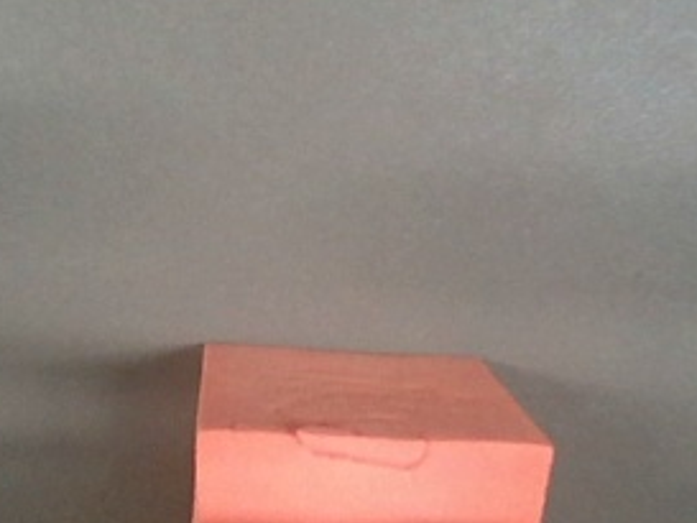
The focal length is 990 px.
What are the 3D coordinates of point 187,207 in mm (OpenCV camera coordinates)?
(-34, -11, 211)

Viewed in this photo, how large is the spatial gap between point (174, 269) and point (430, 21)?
75 millimetres

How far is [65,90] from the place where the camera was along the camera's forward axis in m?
0.205

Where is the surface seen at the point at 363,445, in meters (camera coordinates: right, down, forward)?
(0.003, 0.031, 0.165)

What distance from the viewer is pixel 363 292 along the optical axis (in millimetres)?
217

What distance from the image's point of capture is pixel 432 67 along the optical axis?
210 mm

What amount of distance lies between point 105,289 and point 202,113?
0.140 feet

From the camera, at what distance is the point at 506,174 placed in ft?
0.708

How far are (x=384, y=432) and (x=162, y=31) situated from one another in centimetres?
9.5

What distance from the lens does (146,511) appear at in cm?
22.1

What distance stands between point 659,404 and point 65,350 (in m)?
0.135

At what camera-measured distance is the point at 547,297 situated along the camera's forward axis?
0.221 meters

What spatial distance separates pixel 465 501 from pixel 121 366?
0.086 meters

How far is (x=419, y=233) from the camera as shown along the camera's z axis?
0.216 meters

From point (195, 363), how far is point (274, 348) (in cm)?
1.8

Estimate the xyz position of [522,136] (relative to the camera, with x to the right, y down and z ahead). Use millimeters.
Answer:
(38, -27, 215)

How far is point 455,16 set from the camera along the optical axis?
0.686 ft

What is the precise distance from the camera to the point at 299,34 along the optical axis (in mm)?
207
